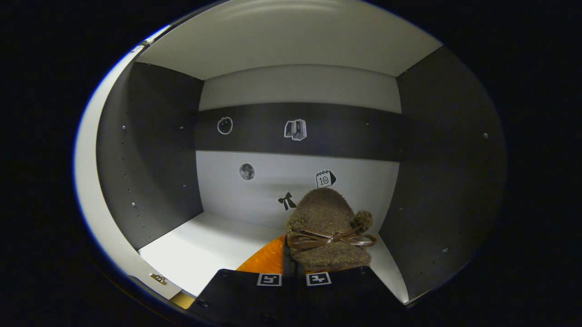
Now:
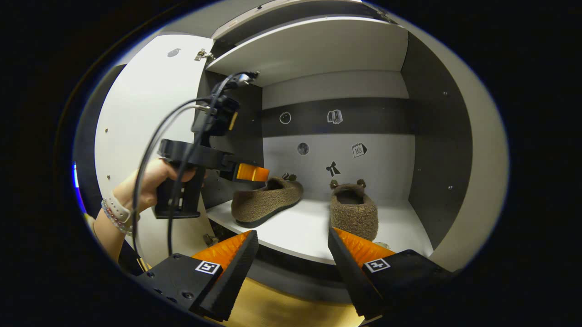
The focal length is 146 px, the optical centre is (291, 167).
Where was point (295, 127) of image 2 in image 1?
[237, 139]
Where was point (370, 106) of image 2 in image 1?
[348, 119]
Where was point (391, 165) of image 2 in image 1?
[364, 199]
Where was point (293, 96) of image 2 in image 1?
[241, 95]
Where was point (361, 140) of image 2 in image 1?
[329, 166]
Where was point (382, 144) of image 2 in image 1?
[356, 173]
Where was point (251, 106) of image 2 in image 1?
[184, 106]
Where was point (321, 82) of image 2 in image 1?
[283, 78]
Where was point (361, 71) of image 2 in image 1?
[344, 70]
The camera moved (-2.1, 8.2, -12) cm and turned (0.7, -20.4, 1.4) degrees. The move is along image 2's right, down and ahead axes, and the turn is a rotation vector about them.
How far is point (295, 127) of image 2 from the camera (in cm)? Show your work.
Match in image 1: (237, 139)
Lens distortion: too large to triangulate
Depth ≈ 45.1 cm
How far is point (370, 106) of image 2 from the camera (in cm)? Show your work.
Match in image 1: (348, 119)
Lens distortion: too large to triangulate
Depth ≈ 33.0 cm
